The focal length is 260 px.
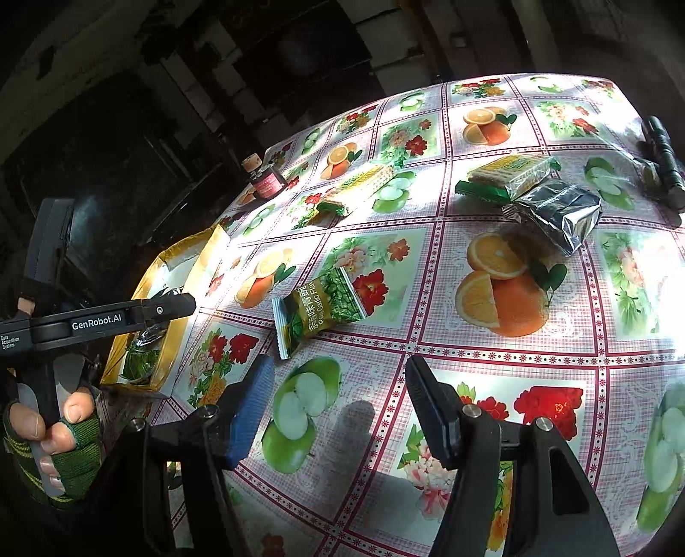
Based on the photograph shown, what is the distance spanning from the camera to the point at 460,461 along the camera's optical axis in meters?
0.05

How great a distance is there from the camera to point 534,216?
5.62 inches

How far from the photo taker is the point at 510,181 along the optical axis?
0.527 ft

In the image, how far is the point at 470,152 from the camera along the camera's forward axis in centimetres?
25.9

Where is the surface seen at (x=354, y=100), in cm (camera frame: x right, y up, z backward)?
(14.5, 174.8, -197.5)

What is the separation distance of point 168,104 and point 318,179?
3.46 m

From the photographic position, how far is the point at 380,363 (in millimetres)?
162

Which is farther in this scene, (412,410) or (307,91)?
(307,91)

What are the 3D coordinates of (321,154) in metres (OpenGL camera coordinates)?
(-0.032, 0.254, -0.451)

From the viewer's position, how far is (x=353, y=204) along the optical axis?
28.2cm

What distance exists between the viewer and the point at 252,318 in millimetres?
254

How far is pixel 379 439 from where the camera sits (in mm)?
129

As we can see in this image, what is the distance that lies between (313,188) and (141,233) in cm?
307.2

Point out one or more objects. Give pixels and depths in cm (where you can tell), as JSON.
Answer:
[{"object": "silver foil pack", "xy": [557, 210], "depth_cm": 12.9}, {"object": "cracker pack", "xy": [510, 172], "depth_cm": 17.0}, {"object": "black torch", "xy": [664, 159]}, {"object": "green garlic pea pack", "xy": [319, 306], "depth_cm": 19.4}]

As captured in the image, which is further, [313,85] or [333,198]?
[313,85]

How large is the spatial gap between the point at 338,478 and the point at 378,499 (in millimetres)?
27

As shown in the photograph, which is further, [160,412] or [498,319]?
[160,412]

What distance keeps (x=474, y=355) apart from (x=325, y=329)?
0.11 metres
